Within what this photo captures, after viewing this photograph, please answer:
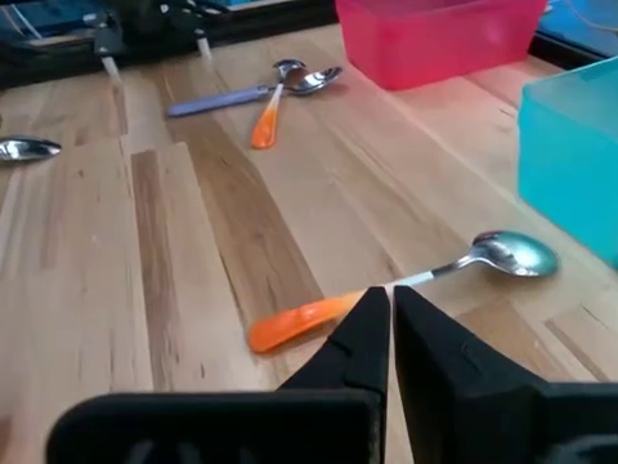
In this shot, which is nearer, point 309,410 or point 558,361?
point 309,410

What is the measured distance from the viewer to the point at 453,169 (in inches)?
11.35

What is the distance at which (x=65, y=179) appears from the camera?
335 mm

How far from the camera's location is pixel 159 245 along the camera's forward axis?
26.5 centimetres

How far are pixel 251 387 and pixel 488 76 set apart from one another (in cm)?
36.2

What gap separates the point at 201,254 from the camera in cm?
25.5

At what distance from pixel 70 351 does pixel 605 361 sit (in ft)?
0.82

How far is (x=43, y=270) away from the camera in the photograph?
0.26 metres

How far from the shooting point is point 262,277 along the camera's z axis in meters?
0.23

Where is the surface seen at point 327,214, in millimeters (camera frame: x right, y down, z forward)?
(13, -11, 268)

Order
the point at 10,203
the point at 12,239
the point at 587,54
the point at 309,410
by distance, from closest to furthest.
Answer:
the point at 309,410 → the point at 12,239 → the point at 10,203 → the point at 587,54

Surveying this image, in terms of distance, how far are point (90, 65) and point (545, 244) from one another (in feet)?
1.68

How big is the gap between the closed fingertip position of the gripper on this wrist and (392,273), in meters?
0.12

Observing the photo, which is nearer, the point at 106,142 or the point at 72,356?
the point at 72,356

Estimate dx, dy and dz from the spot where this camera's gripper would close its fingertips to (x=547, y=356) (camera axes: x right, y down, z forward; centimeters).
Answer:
(8.6, 3.8, 7.0)

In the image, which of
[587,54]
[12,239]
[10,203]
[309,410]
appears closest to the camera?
[309,410]

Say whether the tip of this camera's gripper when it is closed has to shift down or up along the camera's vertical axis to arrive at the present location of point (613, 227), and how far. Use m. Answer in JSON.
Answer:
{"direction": "up", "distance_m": 0.021}

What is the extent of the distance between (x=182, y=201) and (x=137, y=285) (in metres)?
0.07

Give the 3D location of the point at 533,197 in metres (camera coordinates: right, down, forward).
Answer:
(0.139, -0.021, 0.246)

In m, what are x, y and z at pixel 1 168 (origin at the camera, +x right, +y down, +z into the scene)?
(-0.245, -0.051, 0.359)

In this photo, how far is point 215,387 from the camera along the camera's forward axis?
19.0cm

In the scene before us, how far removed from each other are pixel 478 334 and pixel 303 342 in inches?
3.28

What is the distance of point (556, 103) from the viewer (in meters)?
0.24

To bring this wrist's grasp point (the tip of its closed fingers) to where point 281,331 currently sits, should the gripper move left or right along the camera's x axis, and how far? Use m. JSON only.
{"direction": "left", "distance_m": 0.034}

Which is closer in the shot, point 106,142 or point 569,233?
point 569,233

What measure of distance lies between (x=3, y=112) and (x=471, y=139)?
1.472 feet

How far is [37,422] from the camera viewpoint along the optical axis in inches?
7.45
